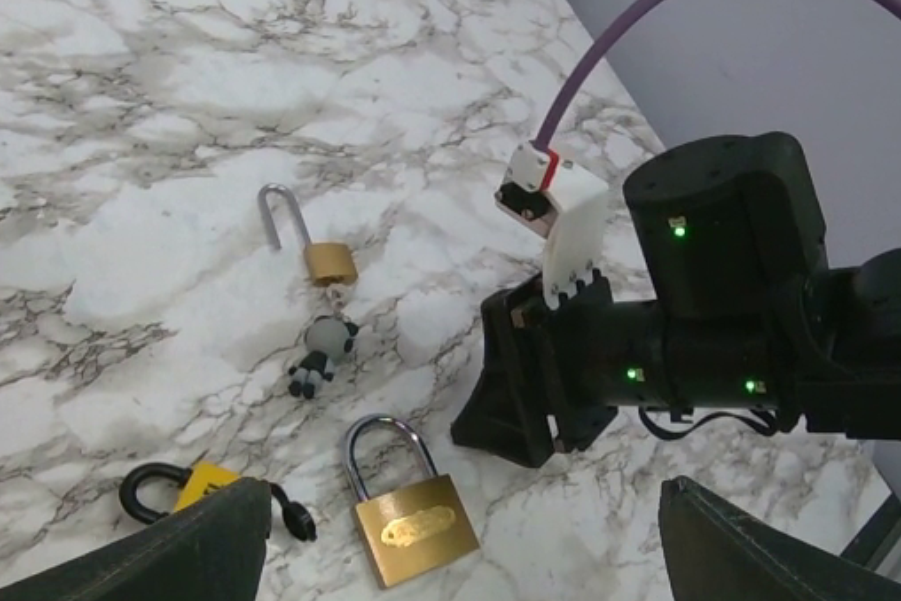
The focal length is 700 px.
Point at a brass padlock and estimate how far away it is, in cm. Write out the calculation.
Location: (417, 529)
Edge pixels: (368, 417), (431, 568)
Size in the image = sqrt((431 - 368)**2 + (568 - 417)**2) = 164 px
Actual size ~ 10.2 cm
Distance = focal length * actual size / size in the image = 700 * 10.2 / 164 = 43.5 cm
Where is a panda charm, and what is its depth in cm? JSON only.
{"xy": [330, 339], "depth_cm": 42.0}
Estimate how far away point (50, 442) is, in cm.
34.2
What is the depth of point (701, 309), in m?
0.301
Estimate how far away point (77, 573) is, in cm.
9.2
